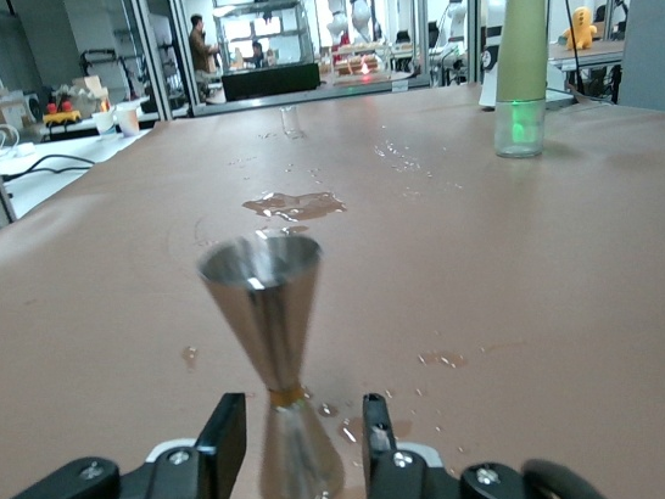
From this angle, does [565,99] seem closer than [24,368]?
No

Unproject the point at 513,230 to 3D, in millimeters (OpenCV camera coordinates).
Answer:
(179, -19, 468)

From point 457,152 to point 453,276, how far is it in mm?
457

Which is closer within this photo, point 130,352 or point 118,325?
point 130,352

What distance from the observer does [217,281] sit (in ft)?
0.55

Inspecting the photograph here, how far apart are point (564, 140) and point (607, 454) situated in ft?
2.25

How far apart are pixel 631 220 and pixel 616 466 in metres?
0.32

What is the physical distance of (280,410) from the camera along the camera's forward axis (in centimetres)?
19.9

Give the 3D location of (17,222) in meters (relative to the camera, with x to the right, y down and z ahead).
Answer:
(-0.440, -0.038, 0.654)

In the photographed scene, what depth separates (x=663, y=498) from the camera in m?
0.19

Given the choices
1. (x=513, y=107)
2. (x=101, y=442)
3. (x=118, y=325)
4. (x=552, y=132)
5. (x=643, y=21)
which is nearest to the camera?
(x=101, y=442)

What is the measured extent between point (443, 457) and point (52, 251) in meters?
0.53

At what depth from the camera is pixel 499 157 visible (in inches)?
29.05

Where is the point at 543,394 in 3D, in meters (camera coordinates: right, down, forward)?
(0.116, 0.080, 0.255)

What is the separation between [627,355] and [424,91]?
1.59m

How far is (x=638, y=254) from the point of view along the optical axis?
391mm

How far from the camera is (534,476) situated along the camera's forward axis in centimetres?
10.5

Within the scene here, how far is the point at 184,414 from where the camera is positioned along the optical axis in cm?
27.4

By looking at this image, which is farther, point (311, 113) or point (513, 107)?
point (311, 113)

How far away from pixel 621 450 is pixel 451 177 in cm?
49.3

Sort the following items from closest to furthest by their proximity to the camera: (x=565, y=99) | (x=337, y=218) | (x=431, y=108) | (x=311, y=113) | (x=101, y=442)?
(x=101, y=442)
(x=337, y=218)
(x=565, y=99)
(x=431, y=108)
(x=311, y=113)

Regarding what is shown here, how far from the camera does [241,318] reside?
0.17 meters

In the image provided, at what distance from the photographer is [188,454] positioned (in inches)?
4.60
